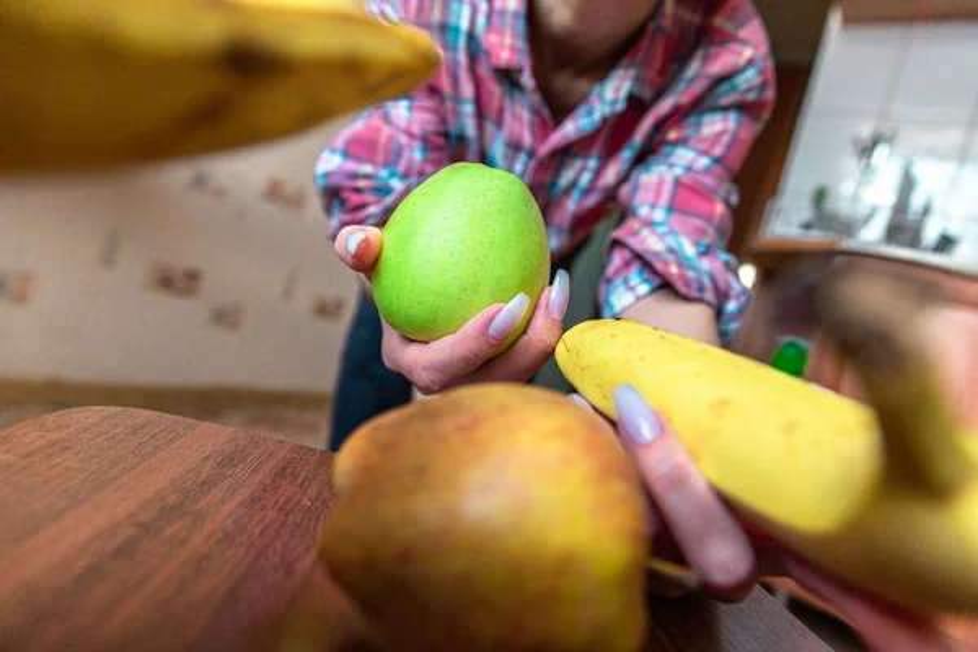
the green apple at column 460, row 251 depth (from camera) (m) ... 0.333
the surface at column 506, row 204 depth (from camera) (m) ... 0.347
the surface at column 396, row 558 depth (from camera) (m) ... 0.193
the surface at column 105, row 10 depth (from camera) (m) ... 0.156
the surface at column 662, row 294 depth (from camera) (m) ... 0.451
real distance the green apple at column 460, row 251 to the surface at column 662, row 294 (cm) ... 15.5
